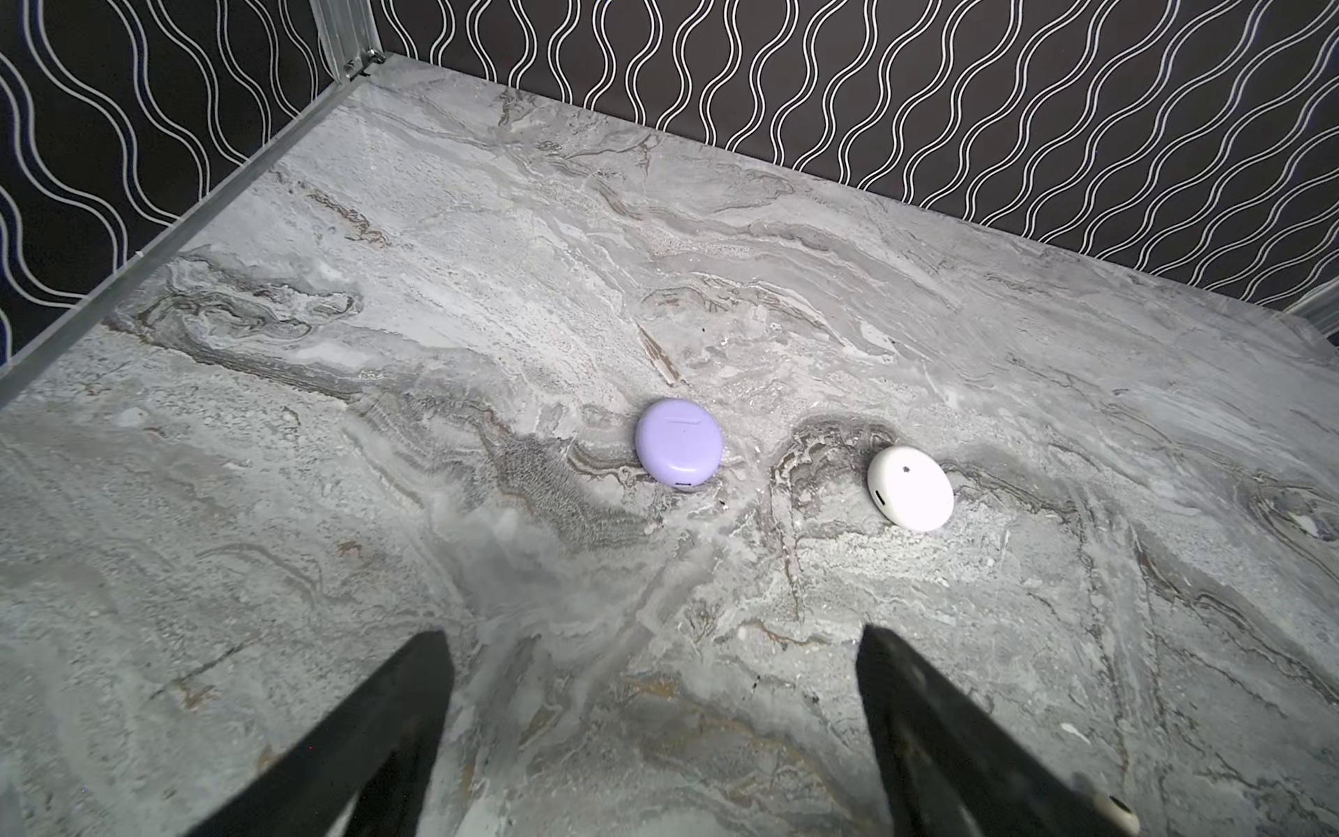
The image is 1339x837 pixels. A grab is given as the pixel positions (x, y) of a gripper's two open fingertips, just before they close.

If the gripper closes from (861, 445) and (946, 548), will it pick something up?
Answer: Yes

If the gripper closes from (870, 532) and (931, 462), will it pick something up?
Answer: Yes

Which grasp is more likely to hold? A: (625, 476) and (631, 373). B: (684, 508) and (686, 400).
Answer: B

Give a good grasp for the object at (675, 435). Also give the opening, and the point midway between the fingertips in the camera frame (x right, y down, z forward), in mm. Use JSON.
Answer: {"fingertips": [[621, 419], [731, 478]], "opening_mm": 70, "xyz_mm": [10, 30, 269]}

